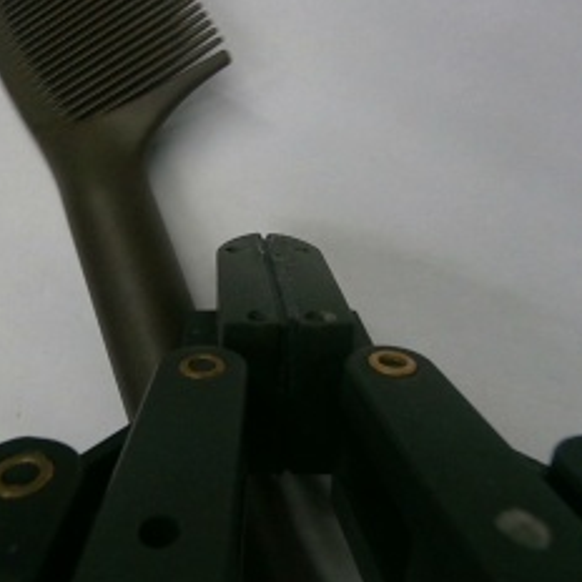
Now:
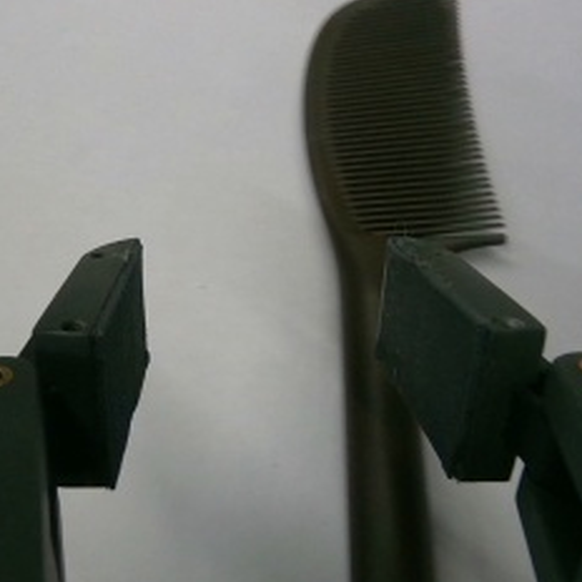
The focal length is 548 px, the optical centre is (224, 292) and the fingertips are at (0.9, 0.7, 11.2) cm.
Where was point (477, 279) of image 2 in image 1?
[103, 135]
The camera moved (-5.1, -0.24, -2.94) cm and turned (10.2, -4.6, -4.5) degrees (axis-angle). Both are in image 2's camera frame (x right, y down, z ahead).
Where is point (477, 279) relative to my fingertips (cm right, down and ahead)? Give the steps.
Match in image 1: (103, 135)
Lens distortion: small
With the camera's turn undone = (103, 135) rotated by (-10.2, 4.6, 4.5) degrees = (160, 231)
Shift in x = 160 − 477 = -317 px
Pixels from centre = 160 − 224 = -64 px
Depth = (focal length × move right − pixels from centre × move ahead) ÷ shift = (548 × (-5.1) − (-64) × (-2.94)) ÷ (-317) = (-2794.8 − 188.16) ÷ (-317) = -2982.96 ÷ (-317) = 9.4 cm
Right of the camera = (x − centre x) × depth ÷ focal length = (477 − 224) × 9.4 ÷ 548 = 4.3 cm
Down from the camera = (y − centre y) × depth ÷ focal length = (279 − 292) × 9.4 ÷ 548 = -0.2 cm
Offset = (right, down, depth) − fingertips = (4.3, -0.2, 9.4) − (0.9, 0.7, 11.2) = (3.4, -0.9, -1.8) cm
If I closed now, would that point be between the fingertips? maybe
